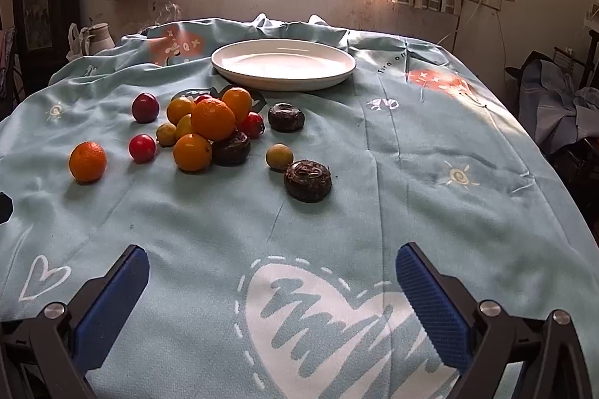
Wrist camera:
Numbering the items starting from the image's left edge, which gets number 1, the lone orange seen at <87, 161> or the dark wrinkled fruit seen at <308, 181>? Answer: The lone orange.
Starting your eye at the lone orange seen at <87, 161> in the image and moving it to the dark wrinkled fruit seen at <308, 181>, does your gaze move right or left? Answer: Right.
